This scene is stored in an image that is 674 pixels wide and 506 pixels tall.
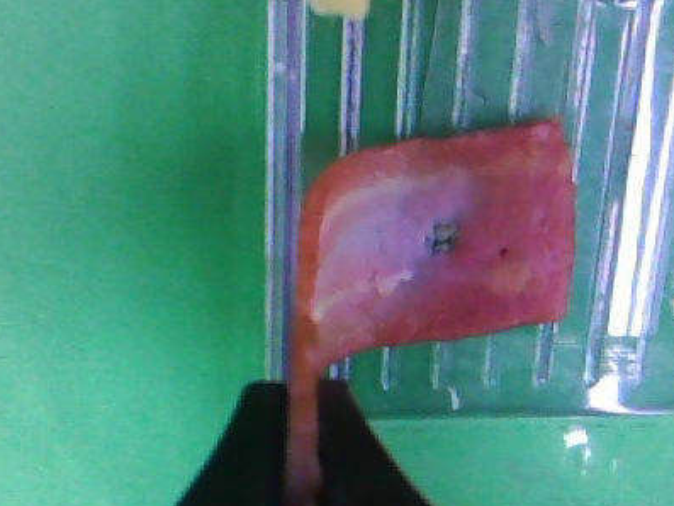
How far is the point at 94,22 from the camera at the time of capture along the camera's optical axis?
0.150 m

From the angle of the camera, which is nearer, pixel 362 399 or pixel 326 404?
pixel 326 404

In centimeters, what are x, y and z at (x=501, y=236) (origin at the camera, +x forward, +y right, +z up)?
(16.9, 3.3, 0.3)

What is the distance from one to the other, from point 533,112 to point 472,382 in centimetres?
5.9

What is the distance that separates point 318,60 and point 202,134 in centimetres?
2.6

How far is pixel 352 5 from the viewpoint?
89mm

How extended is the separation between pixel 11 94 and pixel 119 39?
23mm

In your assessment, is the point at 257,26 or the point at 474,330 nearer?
the point at 257,26

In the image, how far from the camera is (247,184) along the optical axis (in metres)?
0.164

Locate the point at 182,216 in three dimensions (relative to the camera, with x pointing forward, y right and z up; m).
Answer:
(0.165, -0.031, 0.007)

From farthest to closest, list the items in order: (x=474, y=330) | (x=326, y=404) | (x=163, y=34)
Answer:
(x=474, y=330) > (x=163, y=34) > (x=326, y=404)

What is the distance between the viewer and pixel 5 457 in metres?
0.177

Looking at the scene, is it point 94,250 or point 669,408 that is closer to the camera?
point 94,250

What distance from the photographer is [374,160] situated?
16.0 cm

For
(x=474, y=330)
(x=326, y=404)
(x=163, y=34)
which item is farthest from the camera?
(x=474, y=330)

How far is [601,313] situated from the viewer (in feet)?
0.600

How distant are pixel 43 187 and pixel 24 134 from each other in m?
0.011

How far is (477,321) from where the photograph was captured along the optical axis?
0.174m

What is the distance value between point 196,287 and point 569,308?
79 millimetres

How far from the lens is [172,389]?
0.581 feet

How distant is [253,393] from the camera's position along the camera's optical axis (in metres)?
0.112

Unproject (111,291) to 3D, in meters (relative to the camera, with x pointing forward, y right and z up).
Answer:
(0.168, -0.046, -0.008)
